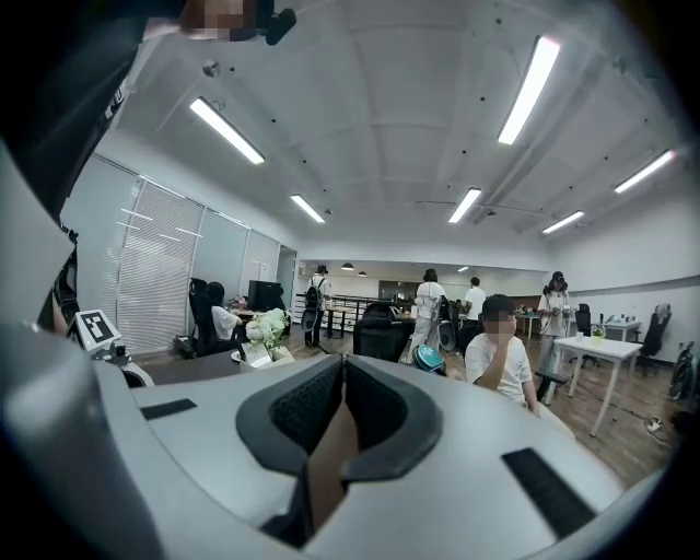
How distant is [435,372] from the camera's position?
348 mm

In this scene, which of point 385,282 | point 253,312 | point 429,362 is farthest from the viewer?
point 385,282

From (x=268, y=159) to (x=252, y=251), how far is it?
199.3 cm

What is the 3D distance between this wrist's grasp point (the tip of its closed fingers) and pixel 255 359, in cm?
67.5

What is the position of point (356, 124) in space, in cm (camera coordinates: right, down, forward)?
(13.3, -243.0, 209.8)

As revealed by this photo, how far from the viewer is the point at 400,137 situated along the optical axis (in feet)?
7.326

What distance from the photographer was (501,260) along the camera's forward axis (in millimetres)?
3589

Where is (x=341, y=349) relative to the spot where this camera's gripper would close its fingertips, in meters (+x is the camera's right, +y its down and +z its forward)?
(-0.113, 1.445, 3.084)

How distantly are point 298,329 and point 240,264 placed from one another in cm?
230.5

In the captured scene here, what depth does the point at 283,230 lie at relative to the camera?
14.345 feet

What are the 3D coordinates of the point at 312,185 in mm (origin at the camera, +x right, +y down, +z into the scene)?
(-863, -2207, 3699)

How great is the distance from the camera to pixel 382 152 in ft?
8.645

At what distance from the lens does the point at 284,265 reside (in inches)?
183.25

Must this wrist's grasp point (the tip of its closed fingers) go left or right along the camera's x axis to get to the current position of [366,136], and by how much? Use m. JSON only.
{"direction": "right", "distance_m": 0.334}

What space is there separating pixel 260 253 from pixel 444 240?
480.7 cm

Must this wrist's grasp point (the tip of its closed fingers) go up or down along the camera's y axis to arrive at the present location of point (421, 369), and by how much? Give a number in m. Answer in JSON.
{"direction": "down", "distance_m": 0.176}

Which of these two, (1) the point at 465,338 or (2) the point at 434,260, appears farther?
(2) the point at 434,260

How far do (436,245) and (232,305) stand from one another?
4.853 m

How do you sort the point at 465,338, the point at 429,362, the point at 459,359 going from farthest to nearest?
the point at 459,359 > the point at 465,338 > the point at 429,362

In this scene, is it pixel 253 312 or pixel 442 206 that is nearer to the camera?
pixel 253 312

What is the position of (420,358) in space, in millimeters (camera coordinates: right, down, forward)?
(181, 206, 368)

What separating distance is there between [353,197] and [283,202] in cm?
191.3

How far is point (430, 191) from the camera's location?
3.434 m

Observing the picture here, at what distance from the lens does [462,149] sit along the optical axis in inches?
83.01

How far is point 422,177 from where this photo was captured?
120.11 inches

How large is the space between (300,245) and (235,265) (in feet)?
8.030

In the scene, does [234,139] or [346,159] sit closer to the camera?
[234,139]
